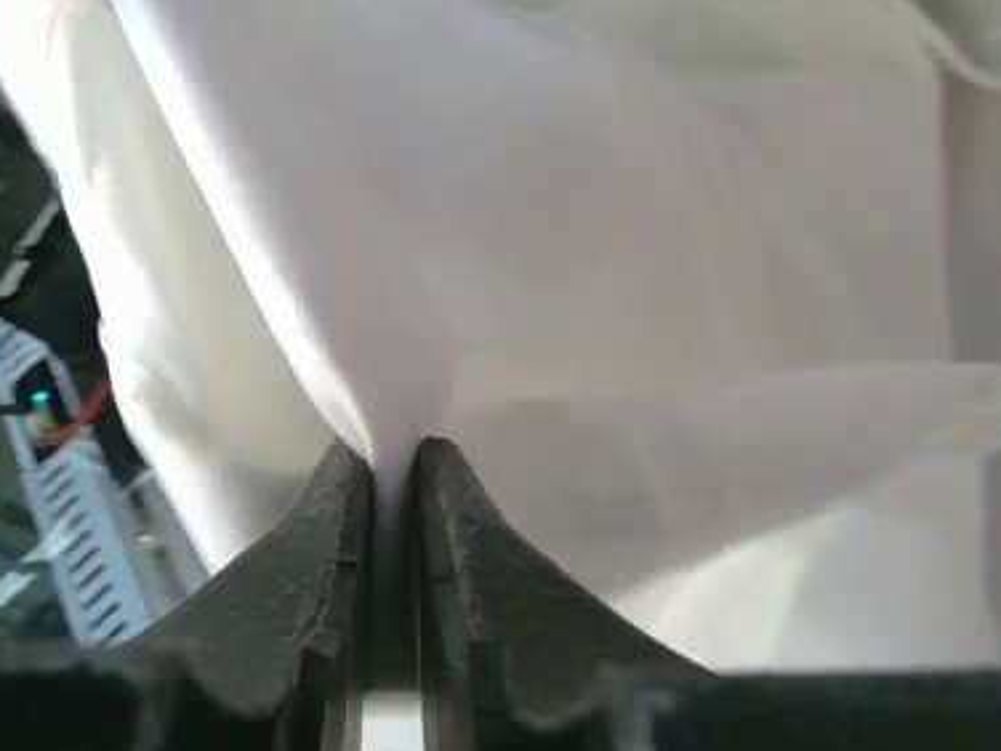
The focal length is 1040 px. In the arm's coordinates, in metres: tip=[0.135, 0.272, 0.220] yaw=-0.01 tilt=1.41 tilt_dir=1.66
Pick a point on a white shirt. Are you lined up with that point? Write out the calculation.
White shirt: pixel (613, 233)
Where the gripper would land if lowered vertically: (394, 455)
Offset right in the image ~ 0.011 m
Offset up in the image ~ 0.081 m
Image right, in the arm's axes = (cos(yaw), sin(yaw)) = (cos(-0.01), sin(-0.01)) = (1.000, -0.010)
Image up, in the arm's axes = (-sin(yaw), cos(yaw)) = (0.010, 1.000)
Move = offset right * image right + offset up * image up = 0.011 * (1.000, -0.010) + 0.081 * (0.010, 1.000) = (0.012, 0.081) m
Goal = tip + move = (0.135, 0.272) + (0.012, 0.081) = (0.147, 0.353) m
Distance to move = sqrt(0.012**2 + 0.081**2) = 0.082 m
Lined up (within 0.02 m)? 0.082 >= 0.02, so no
